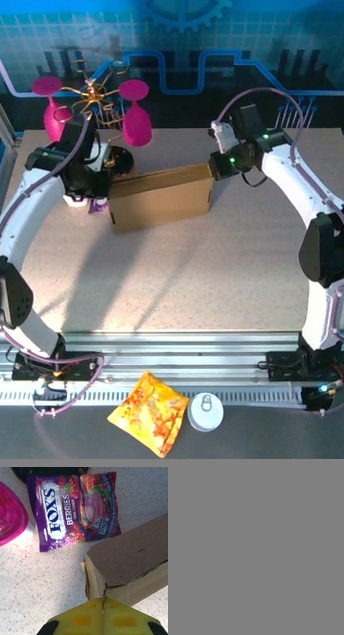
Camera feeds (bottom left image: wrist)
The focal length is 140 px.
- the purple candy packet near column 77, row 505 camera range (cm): 25
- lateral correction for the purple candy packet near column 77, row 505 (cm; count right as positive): -5
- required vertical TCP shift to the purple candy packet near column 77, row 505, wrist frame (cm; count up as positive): 4
